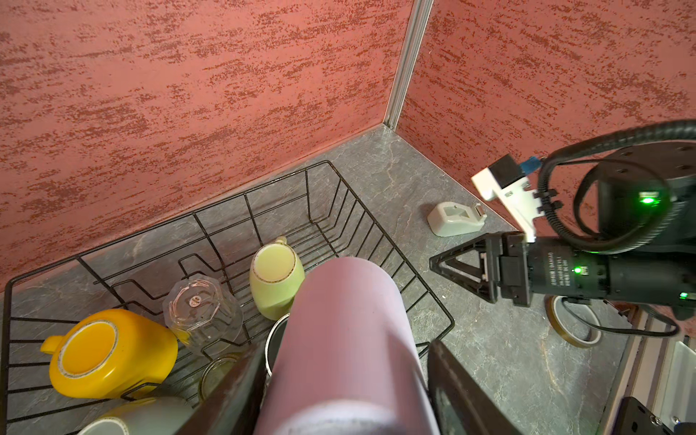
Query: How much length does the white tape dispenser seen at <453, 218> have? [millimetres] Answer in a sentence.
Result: At its longest, the white tape dispenser seen at <453, 218> measures roughly 128 mm.
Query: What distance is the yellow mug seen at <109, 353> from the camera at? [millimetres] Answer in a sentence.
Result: The distance between the lens and the yellow mug seen at <109, 353> is 249 mm.
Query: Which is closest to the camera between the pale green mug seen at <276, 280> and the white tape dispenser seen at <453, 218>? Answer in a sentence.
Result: From the camera's viewpoint, the closer of the pale green mug seen at <276, 280> and the white tape dispenser seen at <453, 218> is the pale green mug.
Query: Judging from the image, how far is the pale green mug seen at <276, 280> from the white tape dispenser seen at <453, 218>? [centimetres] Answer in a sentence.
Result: The direct distance between the pale green mug seen at <276, 280> and the white tape dispenser seen at <453, 218> works out to 38.5 cm.
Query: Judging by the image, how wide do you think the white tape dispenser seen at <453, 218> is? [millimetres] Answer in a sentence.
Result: Edge to edge, the white tape dispenser seen at <453, 218> spans 67 mm.
